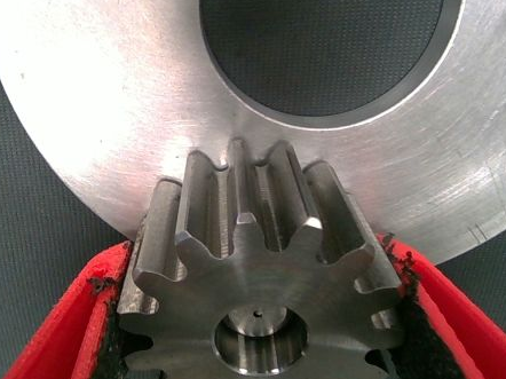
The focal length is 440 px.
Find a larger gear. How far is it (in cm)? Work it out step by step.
Location: (261, 287)
Opposite edges: (127, 277), (396, 277)
Apparent size = 396 - 127 = 269 px
Real size ≈ 4.5 cm
Depth = focal length · real size / apparent size = 440 · 4.5 / 269 = 7.4 cm
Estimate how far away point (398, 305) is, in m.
0.075
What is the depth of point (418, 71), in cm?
9.2
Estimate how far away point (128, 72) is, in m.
0.088
